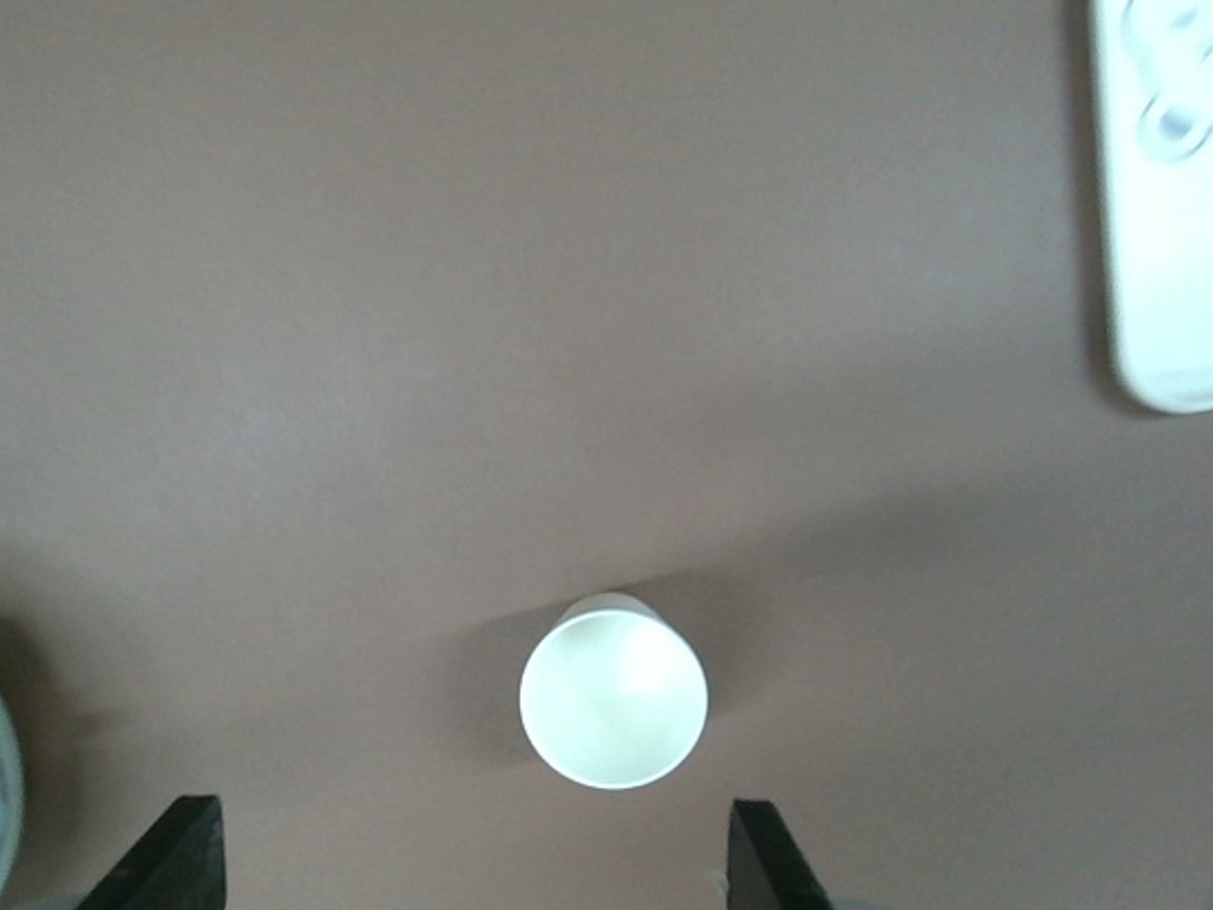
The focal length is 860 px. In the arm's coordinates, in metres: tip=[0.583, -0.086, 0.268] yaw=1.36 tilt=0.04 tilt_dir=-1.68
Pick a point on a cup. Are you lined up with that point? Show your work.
Cup: pixel (603, 738)
Spot straight below the gripper: (532, 594)
Offset right in the picture ≈ 0.033 m
Offset up in the picture ≈ -0.049 m
Picture right, in the arm's axes = (cos(yaw), sin(yaw)) = (cos(1.36), sin(1.36)) = (0.209, 0.978)
Picture up, in the arm's axes = (-sin(yaw), cos(yaw)) = (-0.978, 0.209)
Move = offset right × picture right + offset up × picture up = 0.033 × (0.209, 0.978) + (-0.049) × (-0.978, 0.209) = (0.055, 0.022) m
Goal = tip + move = (0.583, -0.086) + (0.055, 0.022) = (0.638, -0.064) m
Length of the move = √(0.055² + 0.022²) = 0.059 m
Lined up (within 0.02 m)? 0.059 ≥ 0.02, so no
